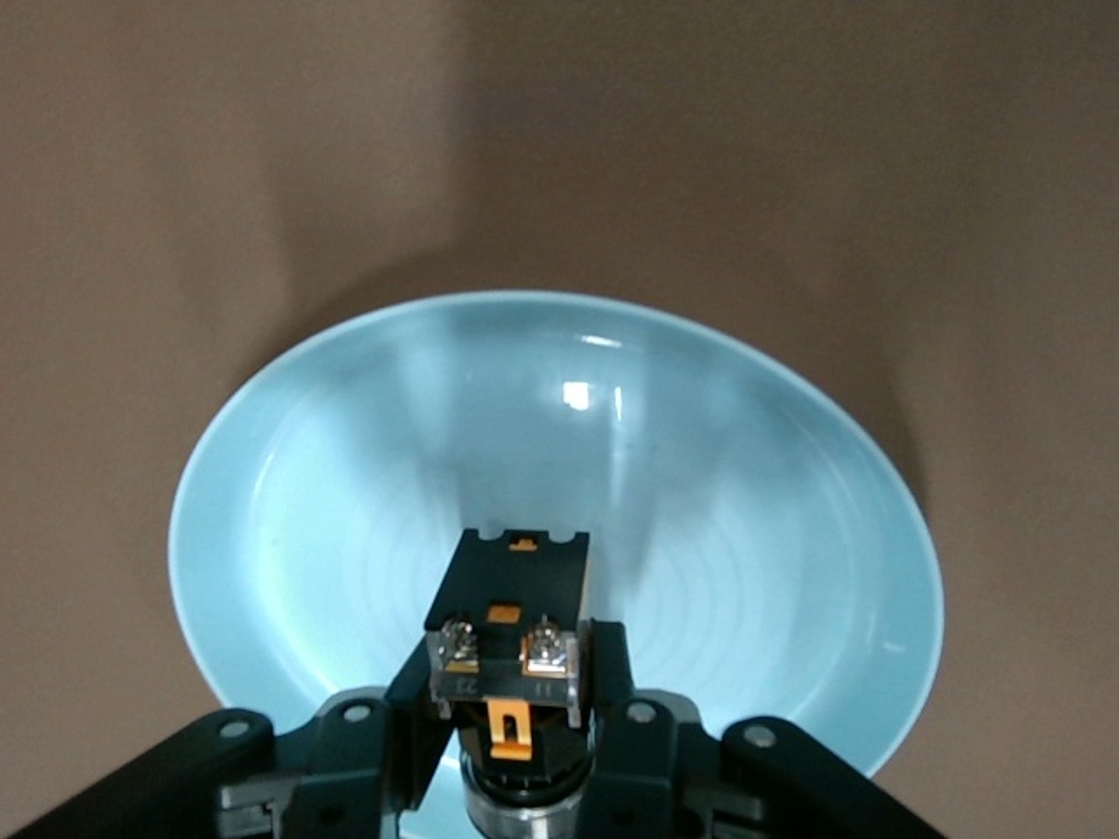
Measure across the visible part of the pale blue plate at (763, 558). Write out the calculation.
Real size ≈ 16.8 cm
Edge pixels: (178, 494), (931, 550)
Size in the image = √((931 - 178)² + (550 - 494)²) = 755 px
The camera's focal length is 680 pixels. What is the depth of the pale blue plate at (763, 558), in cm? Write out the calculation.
Depth = focal length · real size / size in the image = 680 · 16.8 / 755 = 15.1 cm
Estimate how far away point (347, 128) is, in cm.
13.2
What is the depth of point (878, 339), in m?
0.142
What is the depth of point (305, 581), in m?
0.179
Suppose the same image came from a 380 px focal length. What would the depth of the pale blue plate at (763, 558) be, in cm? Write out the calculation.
Depth = focal length · real size / size in the image = 380 · 16.8 / 755 = 8.5 cm
